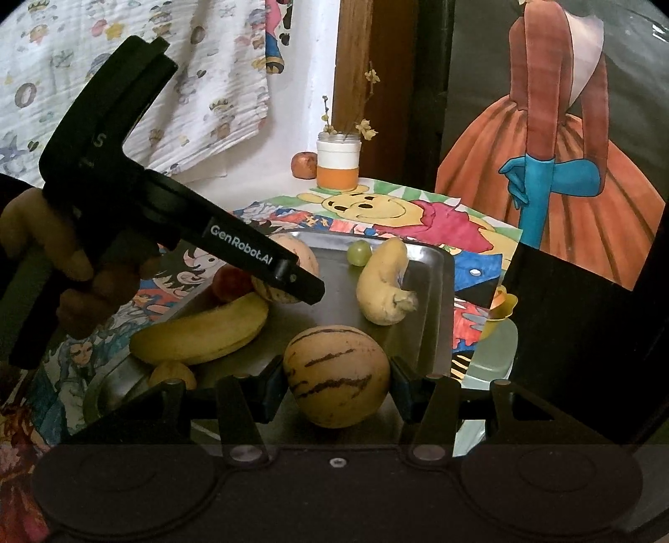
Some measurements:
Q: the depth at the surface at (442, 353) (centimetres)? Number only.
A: 18
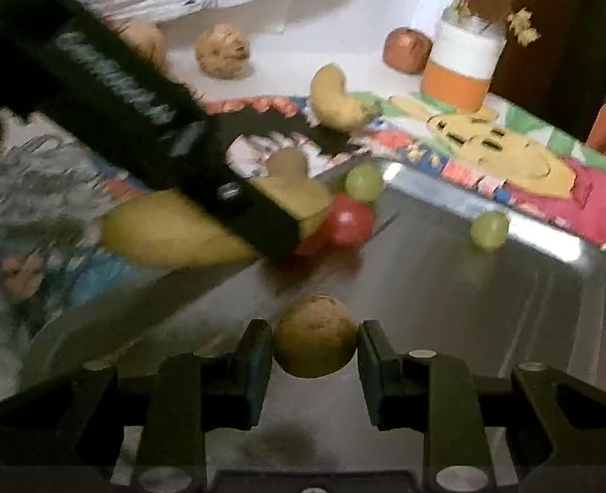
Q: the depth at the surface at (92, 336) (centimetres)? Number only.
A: 18
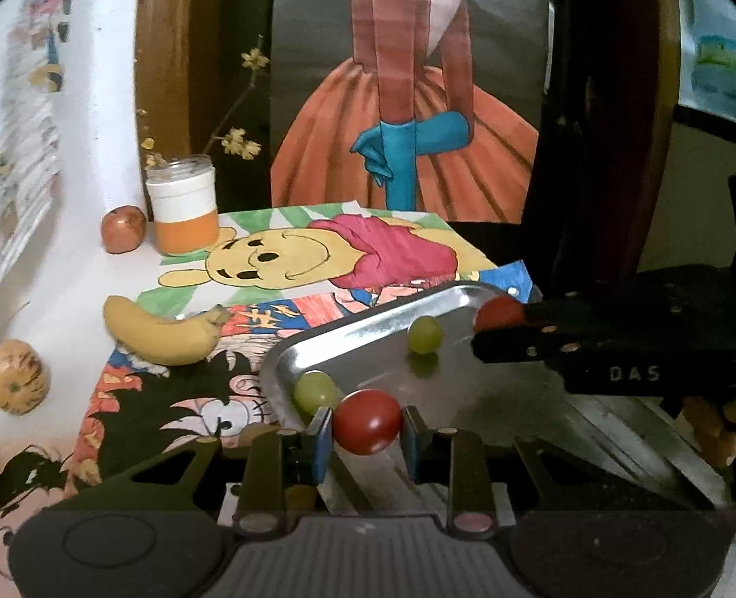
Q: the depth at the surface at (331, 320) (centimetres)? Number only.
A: 28
